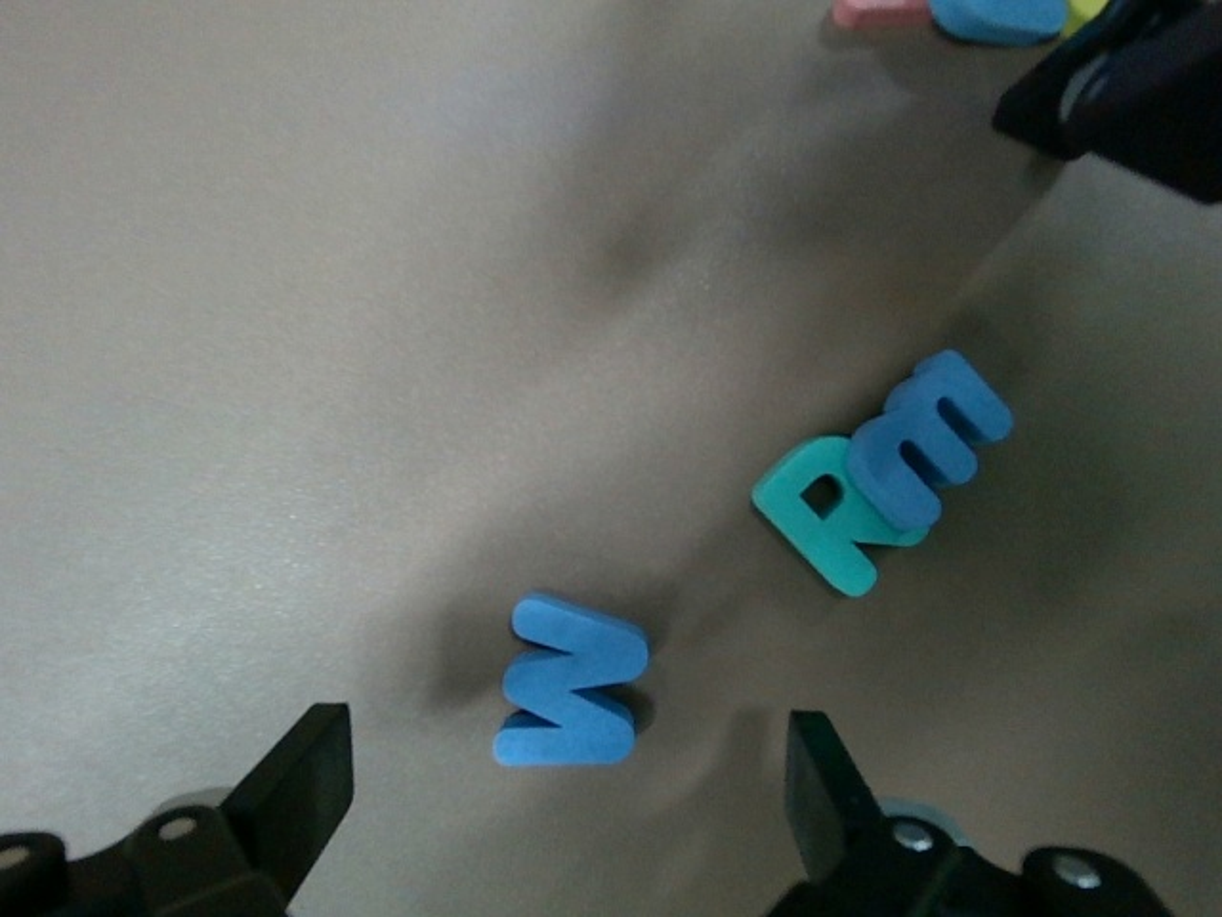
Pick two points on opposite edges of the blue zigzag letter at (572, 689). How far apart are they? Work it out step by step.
Actual size ≈ 3.5 cm
Opposite edges: (562, 763), (584, 610)
Apparent size = √((584 − 562)² + (763 − 610)²) = 155 px
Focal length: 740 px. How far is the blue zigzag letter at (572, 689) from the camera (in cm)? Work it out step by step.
Distance = focal length × actual size / apparent size = 740 × 3.5 / 155 = 16.7 cm
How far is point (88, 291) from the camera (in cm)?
16.2
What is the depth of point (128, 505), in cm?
16.6
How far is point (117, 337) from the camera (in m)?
0.16
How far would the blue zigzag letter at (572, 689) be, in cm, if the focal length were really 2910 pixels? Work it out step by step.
Distance = focal length × actual size / apparent size = 2910 × 3.5 / 155 = 65.7 cm
